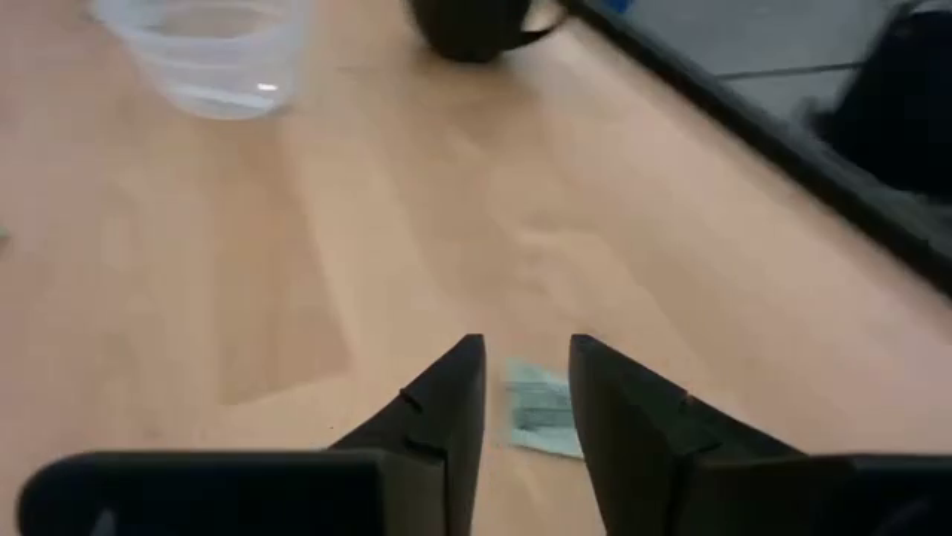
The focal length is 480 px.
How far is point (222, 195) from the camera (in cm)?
24.9
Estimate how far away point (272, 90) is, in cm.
28.7
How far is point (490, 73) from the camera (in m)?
0.378
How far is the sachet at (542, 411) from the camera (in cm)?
19.5
